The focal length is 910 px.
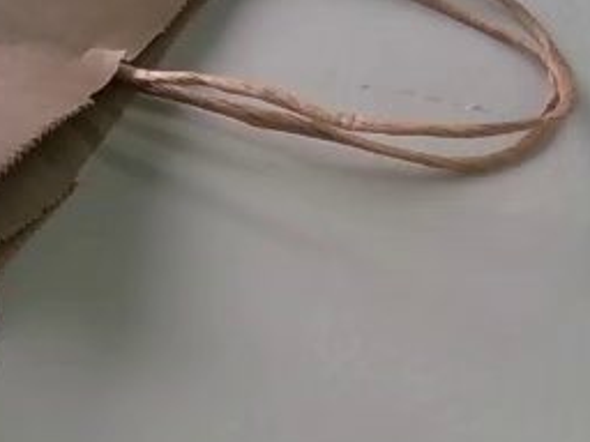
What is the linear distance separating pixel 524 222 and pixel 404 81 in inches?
1.87

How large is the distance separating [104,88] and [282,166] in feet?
0.14

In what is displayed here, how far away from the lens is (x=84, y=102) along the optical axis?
0.630ft

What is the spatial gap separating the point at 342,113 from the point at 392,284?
1.92 inches

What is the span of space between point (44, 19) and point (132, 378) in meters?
0.09

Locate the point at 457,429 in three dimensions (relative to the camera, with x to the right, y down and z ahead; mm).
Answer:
(29, 38, 164)

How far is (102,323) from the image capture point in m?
0.17

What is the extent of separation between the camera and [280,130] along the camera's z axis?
0.21 m

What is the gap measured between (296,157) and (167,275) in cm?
4.2

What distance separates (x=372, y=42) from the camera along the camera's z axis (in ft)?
0.76

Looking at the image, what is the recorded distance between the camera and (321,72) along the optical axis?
223 mm

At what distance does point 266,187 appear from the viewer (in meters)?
0.20

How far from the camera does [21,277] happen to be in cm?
17.9

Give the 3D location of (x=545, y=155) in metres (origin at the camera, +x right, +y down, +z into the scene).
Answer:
(0.055, -0.014, 0.209)

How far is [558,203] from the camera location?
0.20 metres

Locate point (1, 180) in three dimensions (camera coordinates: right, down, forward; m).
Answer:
(-0.059, -0.008, 0.180)

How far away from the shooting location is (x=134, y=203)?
0.19 meters
